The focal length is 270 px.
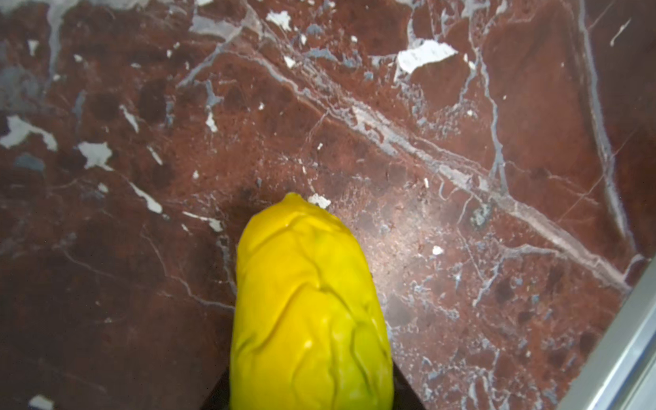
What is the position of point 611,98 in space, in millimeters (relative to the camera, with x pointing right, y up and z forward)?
(138, 48, 139)

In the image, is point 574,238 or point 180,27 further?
point 574,238

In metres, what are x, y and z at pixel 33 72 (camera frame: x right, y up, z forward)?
(-0.101, 0.042, 0.087)

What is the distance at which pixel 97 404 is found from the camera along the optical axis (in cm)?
8.9

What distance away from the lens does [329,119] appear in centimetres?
10.9

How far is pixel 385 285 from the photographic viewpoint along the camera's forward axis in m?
0.113

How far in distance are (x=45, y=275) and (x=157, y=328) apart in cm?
4.1

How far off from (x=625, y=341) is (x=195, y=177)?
215mm

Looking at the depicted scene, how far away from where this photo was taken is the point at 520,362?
0.126 meters

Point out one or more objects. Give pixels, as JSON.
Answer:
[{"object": "green-yellow mango", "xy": [310, 327]}]

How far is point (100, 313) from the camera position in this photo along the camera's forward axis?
90 mm

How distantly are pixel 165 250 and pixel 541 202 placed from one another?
16.4 centimetres

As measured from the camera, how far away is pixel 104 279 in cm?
9.0

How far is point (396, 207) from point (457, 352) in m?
0.067

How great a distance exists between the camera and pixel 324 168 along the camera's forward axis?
10.8cm

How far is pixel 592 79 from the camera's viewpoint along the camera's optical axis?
5.39 inches

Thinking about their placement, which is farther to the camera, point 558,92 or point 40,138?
point 558,92

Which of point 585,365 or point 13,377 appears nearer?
point 13,377
